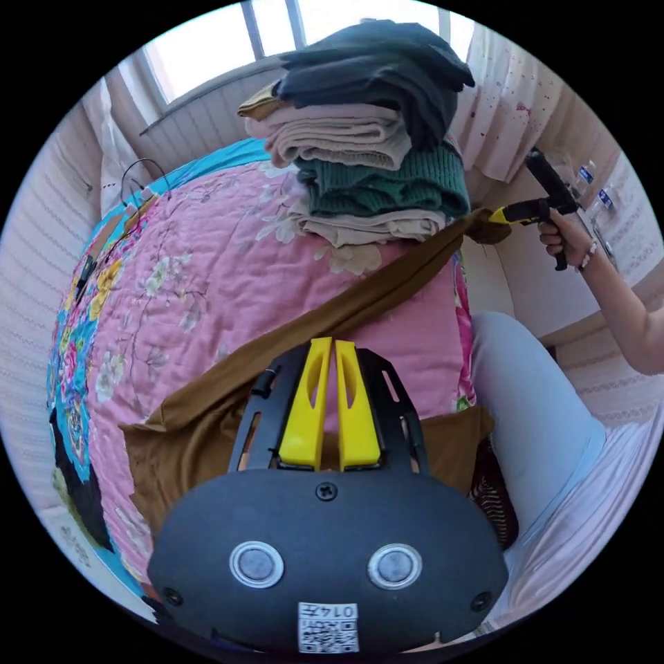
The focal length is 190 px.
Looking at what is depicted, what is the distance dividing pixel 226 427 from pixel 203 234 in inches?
16.23

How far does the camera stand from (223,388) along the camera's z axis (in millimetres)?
242

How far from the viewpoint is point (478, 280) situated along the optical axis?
972mm

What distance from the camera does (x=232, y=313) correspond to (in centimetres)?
28.5

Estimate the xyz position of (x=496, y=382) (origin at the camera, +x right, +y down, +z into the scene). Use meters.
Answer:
(0.272, 0.074, 0.255)

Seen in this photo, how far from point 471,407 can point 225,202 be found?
68.7cm

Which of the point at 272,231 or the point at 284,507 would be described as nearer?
the point at 284,507

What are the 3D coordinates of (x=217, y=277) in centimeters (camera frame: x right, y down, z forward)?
(-21.8, -11.3, 31.0)

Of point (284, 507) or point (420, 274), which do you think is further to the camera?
point (420, 274)

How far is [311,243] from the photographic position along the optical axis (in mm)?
313

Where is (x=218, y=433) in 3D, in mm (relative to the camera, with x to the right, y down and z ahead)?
(-170, 138, 233)

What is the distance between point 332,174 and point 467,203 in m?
0.22

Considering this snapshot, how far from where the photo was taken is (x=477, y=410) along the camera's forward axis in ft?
0.80

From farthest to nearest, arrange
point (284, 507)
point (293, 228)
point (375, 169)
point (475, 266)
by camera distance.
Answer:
point (475, 266), point (293, 228), point (375, 169), point (284, 507)

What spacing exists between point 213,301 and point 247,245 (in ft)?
0.42

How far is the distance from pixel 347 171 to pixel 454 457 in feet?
1.49

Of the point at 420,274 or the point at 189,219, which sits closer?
the point at 420,274

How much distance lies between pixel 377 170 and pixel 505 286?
1.30 m

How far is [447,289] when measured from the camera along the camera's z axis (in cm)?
28.3

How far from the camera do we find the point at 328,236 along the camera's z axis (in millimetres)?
311

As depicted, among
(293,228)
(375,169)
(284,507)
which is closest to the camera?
(284,507)

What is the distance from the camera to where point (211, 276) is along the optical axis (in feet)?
1.02

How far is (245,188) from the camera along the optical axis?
0.39 m
